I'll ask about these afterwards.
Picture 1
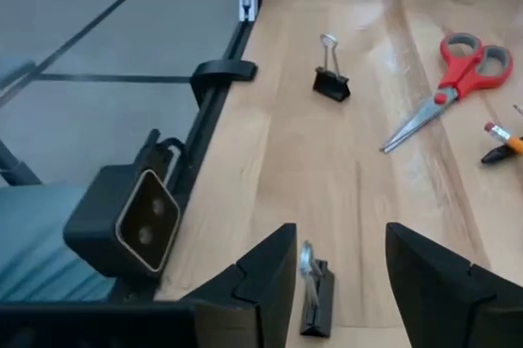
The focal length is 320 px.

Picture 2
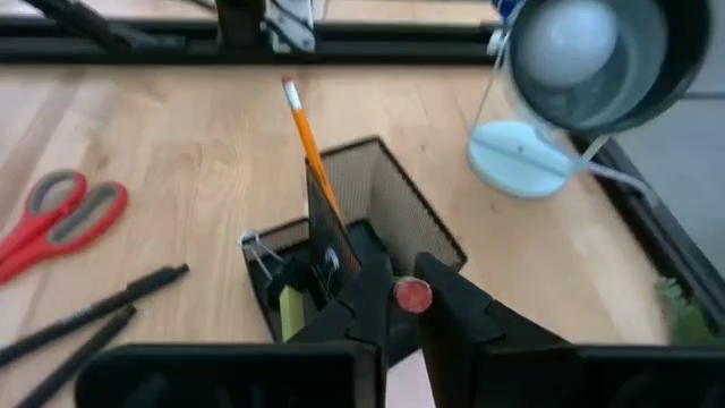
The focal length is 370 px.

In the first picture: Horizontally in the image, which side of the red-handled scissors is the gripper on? Left
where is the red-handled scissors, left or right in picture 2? Left
